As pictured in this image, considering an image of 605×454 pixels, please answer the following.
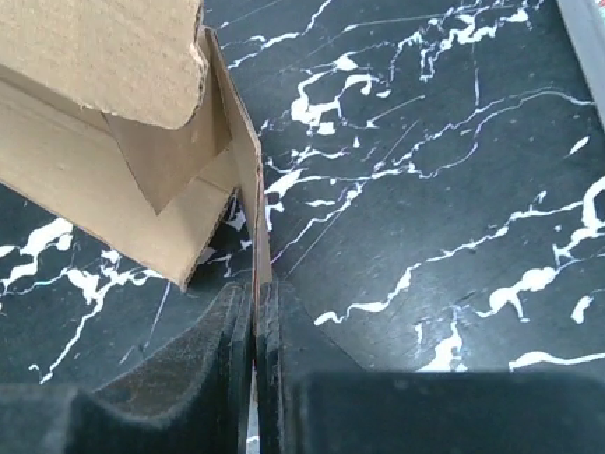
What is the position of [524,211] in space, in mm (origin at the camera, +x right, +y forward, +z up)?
(92, 229, 6)

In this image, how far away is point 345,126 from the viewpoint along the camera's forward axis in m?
0.25

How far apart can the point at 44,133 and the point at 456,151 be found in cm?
19.4

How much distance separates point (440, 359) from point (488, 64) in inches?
5.21

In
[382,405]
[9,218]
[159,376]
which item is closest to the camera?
[382,405]

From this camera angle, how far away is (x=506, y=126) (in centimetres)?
24.0

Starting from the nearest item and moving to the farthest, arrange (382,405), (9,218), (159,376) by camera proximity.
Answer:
1. (382,405)
2. (159,376)
3. (9,218)

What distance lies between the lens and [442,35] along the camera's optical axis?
257 millimetres

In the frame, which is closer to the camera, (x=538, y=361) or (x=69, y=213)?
(x=538, y=361)

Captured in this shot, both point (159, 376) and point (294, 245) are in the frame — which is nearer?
point (159, 376)

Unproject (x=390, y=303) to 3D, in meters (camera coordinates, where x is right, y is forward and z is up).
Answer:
(0.036, 0.227, -0.032)

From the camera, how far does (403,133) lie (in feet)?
0.81

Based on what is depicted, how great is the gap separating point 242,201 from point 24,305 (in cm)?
11.3

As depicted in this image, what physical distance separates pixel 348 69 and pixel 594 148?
4.40 inches

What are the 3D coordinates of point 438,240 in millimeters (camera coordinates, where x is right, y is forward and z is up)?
(56, 231, -6)

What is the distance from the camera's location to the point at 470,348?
21.7 centimetres

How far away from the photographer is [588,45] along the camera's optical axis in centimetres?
23.1

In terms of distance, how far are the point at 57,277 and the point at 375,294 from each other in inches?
5.71

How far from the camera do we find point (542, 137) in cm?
23.7

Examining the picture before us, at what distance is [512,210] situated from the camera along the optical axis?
0.755 ft

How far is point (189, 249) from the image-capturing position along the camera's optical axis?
23.5 cm

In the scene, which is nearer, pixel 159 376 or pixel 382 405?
pixel 382 405

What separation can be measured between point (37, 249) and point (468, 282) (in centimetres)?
19.6
